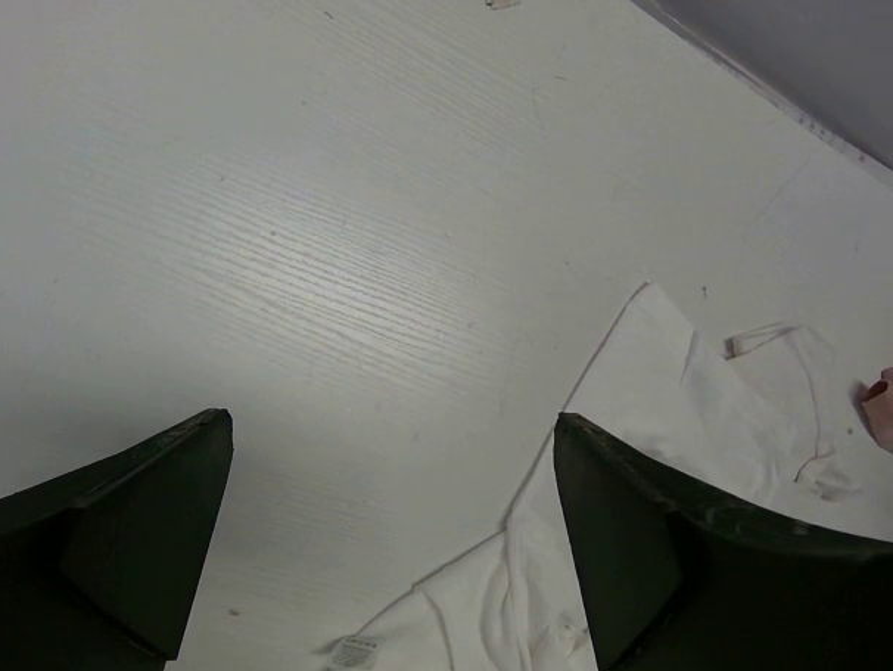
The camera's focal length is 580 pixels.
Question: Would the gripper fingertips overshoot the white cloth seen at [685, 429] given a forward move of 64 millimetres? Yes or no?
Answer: No

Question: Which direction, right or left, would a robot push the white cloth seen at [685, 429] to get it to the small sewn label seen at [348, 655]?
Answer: Left

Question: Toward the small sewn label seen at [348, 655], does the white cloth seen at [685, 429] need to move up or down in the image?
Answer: Down

